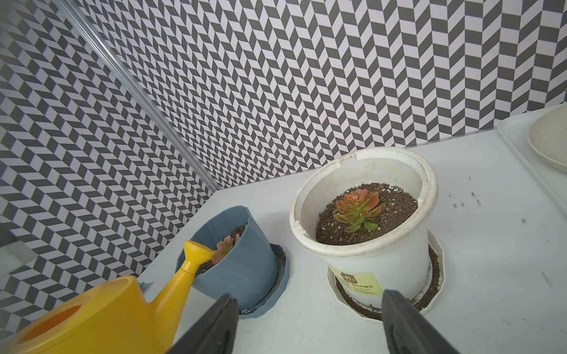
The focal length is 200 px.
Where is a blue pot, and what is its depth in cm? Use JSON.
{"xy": [239, 269], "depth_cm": 28.9}
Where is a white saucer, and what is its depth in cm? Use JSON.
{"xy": [331, 286], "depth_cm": 29.8}
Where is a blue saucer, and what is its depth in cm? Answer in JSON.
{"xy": [283, 285], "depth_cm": 34.6}
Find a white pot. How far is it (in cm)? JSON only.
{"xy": [384, 260], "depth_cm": 18.6}
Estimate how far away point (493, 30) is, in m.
0.332
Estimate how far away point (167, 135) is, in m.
0.779
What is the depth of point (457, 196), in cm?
34.2
